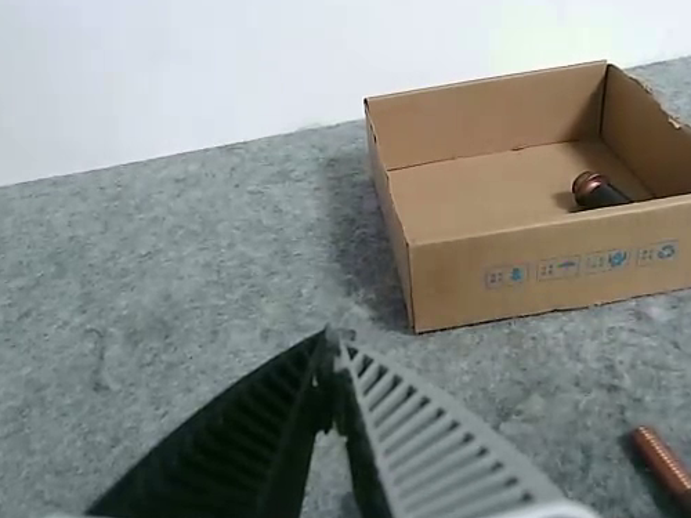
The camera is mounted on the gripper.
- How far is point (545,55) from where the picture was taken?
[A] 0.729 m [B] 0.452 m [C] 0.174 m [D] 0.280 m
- [B] 0.452 m
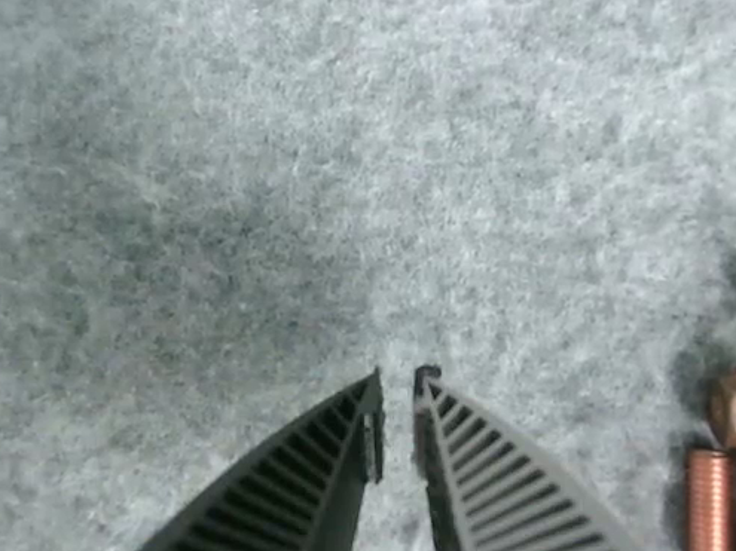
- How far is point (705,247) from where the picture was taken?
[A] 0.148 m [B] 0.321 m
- [A] 0.148 m
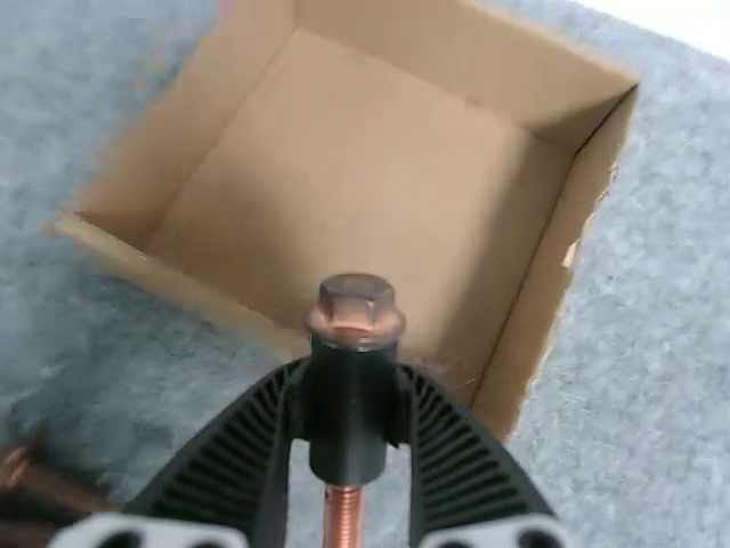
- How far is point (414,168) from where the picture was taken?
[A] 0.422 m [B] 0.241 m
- [B] 0.241 m
